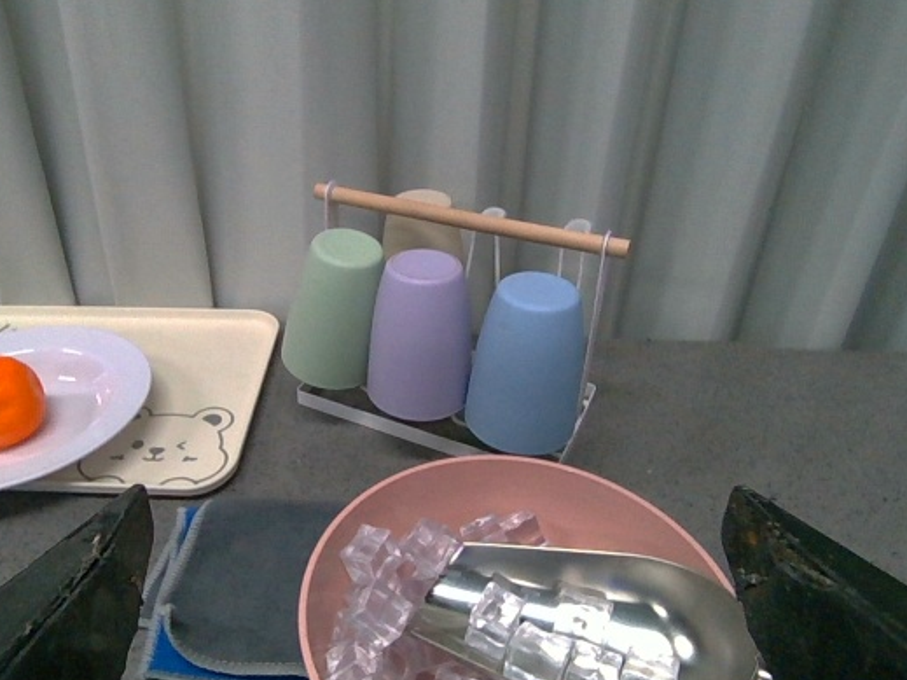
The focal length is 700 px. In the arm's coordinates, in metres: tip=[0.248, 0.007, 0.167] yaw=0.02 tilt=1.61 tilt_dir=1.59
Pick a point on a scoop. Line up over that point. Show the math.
Scoop: at (539, 619)
Spot straight below the gripper: below the image
Offset right in the image ≈ 0.065 m
Offset up in the image ≈ 0.144 m
Image right, in the arm's axes = (cos(yaw), sin(yaw)) = (cos(0.02), sin(0.02)) = (1.000, 0.020)
Image up, in the arm's axes = (-sin(yaw), cos(yaw)) = (-0.020, 1.000)
Move = offset right · image right + offset up · image up = 0.065 · (1.000, 0.020) + 0.144 · (-0.020, 1.000) = (0.062, 0.145) m
Target = tip + move = (0.248, 0.007) + (0.062, 0.145) = (0.310, 0.152) m
Distance to move = √(0.062² + 0.145²) = 0.158 m
Lined up before moving (within 0.02 m)? 0.158 ≥ 0.02, so no
